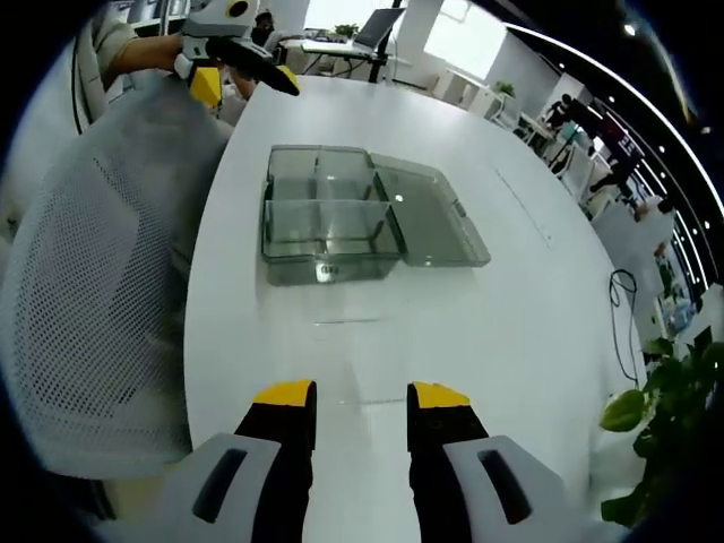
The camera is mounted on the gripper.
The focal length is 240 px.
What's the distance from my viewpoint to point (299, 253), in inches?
8.9 inches.
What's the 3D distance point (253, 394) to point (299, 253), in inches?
5.3 inches.
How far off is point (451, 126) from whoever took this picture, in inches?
22.8 inches.
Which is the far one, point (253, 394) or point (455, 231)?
Point (455, 231).
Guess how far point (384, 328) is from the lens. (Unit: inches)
8.3 inches.
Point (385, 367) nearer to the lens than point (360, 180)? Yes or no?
Yes.
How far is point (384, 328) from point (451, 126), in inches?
26.3 inches.
